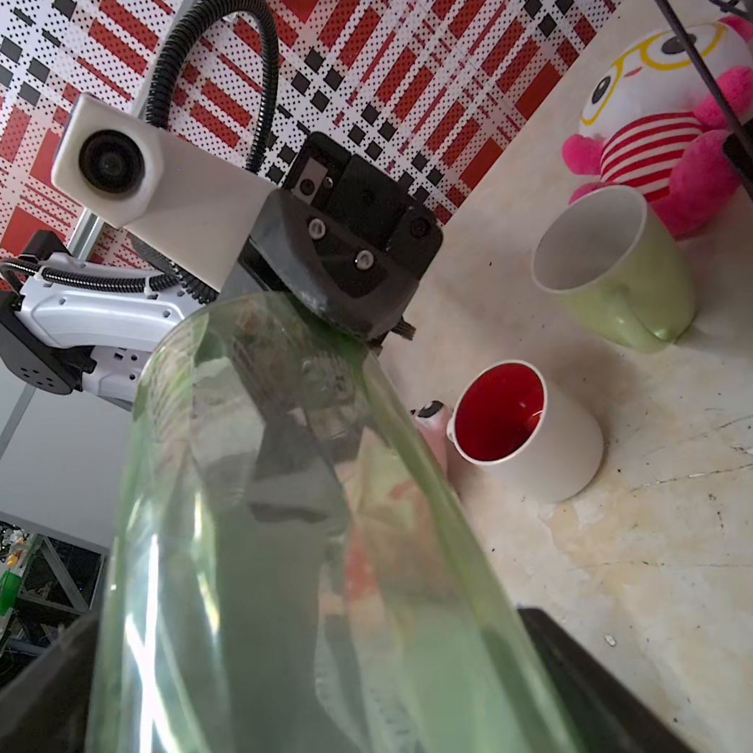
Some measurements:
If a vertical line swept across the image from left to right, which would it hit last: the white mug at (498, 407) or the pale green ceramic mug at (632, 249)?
the pale green ceramic mug
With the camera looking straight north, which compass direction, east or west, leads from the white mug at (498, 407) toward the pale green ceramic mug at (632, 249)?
east
